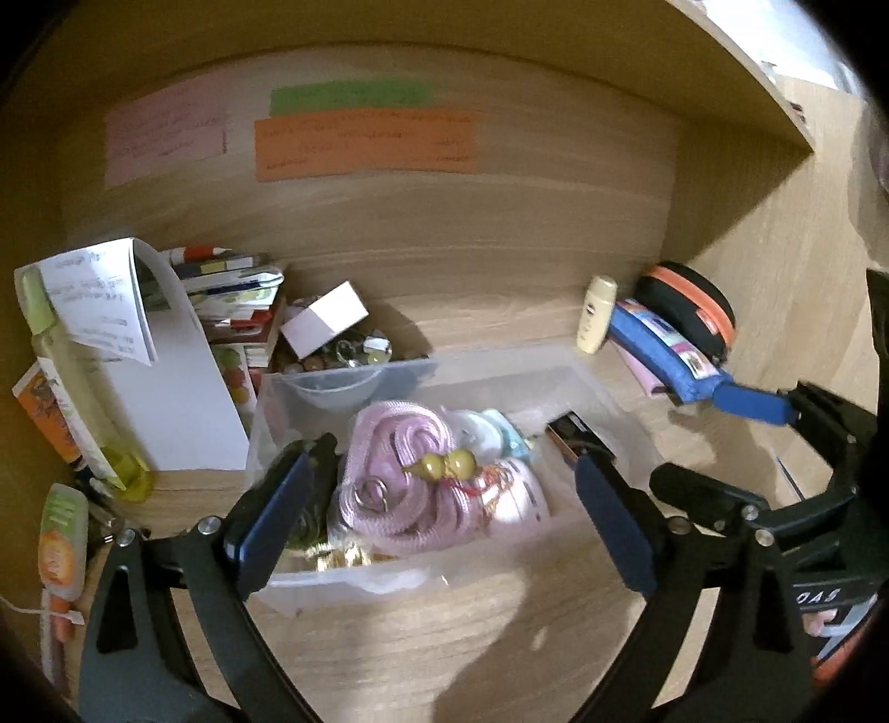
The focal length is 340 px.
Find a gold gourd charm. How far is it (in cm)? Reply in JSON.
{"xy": [458, 465], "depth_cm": 17.8}
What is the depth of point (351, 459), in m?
0.175
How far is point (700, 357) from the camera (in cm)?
32.1
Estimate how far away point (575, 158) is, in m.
0.316
